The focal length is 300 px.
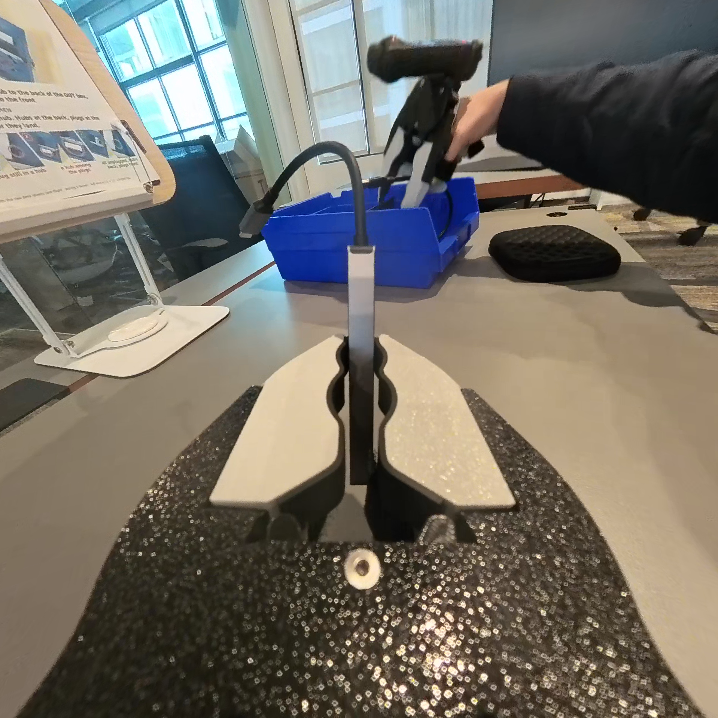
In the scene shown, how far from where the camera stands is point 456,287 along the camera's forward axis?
0.393 metres

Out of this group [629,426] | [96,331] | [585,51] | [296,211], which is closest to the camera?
[629,426]

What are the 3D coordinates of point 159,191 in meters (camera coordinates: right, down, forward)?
(-0.281, -0.236, 0.423)

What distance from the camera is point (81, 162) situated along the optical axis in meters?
0.347

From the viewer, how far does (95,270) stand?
2.764 meters

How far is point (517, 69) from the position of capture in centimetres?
196.8

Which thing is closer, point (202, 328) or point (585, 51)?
point (202, 328)

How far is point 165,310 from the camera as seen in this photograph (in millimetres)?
478

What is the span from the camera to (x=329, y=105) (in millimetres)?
3668

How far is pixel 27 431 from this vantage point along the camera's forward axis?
0.281 meters

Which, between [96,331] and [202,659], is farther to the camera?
[96,331]

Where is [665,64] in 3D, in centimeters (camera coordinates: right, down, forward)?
(27.4, -26.5, 27.0)

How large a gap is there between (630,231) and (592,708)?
3.312 meters

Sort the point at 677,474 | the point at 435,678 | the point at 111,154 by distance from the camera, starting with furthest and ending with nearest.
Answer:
1. the point at 111,154
2. the point at 677,474
3. the point at 435,678

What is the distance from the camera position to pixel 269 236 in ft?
1.538

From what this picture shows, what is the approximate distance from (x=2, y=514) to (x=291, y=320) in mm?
287

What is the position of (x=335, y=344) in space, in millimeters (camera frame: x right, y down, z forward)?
(-9, -6, 117)

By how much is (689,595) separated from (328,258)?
44.2 cm

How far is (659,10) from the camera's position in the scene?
5.458ft

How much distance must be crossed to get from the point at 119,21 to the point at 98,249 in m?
3.317

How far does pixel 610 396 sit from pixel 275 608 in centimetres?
25.1

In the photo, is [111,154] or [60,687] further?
[111,154]

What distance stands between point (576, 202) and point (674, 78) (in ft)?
10.790
